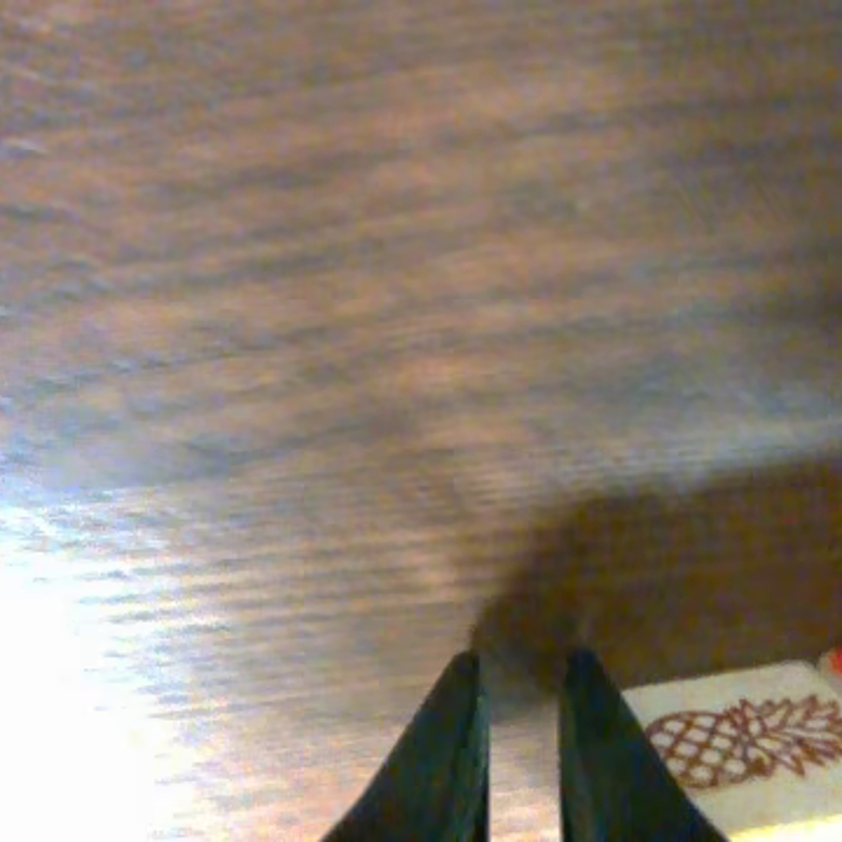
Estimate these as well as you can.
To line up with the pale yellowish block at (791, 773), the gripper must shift right.
